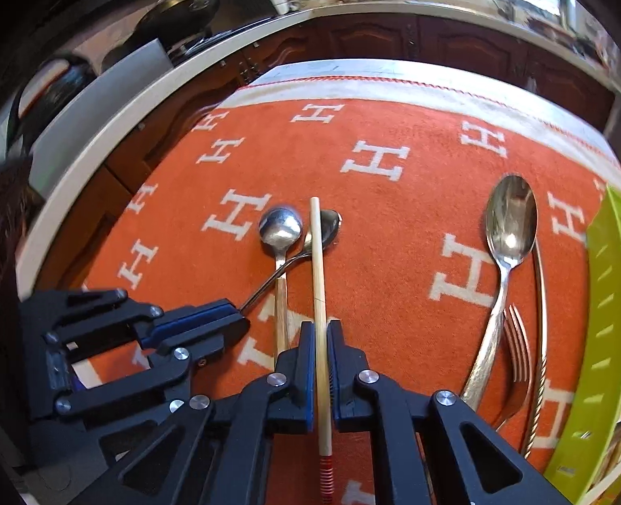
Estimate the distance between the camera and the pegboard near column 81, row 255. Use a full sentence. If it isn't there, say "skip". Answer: skip
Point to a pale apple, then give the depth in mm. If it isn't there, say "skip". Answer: skip
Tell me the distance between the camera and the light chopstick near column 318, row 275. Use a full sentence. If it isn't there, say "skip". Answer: The range from the camera to the light chopstick near column 318, row 275 is 134 mm.
